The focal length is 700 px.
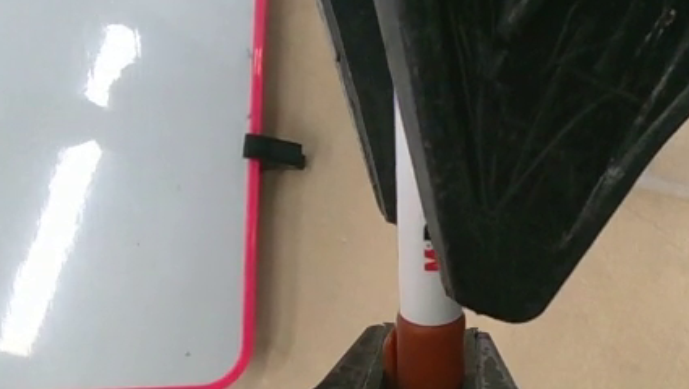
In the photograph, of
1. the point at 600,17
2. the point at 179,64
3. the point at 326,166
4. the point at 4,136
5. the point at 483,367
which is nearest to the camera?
the point at 600,17

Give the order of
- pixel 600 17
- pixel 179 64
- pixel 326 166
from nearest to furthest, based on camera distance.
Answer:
pixel 600 17, pixel 179 64, pixel 326 166

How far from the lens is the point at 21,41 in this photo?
36.3 cm

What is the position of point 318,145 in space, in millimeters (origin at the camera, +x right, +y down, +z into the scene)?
(-13, -28, 408)

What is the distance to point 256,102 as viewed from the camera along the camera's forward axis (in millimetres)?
387

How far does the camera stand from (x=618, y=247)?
1.167ft

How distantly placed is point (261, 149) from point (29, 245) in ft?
0.382

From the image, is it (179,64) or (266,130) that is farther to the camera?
(266,130)

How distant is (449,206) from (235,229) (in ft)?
1.015

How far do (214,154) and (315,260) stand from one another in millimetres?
79

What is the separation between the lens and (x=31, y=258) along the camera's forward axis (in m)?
0.354

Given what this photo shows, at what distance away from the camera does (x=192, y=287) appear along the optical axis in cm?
37.1

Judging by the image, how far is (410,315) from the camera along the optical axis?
10.6 cm

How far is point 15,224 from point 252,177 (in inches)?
4.34

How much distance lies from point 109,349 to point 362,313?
0.127 m

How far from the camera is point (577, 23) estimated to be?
71 millimetres

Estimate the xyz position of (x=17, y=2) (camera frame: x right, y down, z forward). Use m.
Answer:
(-0.152, -0.090, 0.364)

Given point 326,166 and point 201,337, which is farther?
point 326,166

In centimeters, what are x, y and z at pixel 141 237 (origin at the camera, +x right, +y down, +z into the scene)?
(-9.8, 2.2, 36.7)

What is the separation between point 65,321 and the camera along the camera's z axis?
0.355 m

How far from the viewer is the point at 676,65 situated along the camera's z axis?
7.3 centimetres

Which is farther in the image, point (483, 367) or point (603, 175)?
point (483, 367)

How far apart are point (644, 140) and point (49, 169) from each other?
33.2 cm
